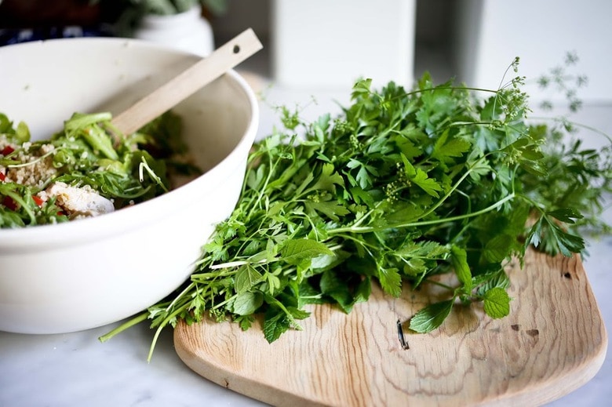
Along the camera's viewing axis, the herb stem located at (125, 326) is 0.734 m out.
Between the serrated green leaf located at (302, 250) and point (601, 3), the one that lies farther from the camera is point (601, 3).
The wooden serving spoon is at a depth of 0.814 m.
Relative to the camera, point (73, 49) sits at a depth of 0.843 m.
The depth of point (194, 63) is 0.838 m.
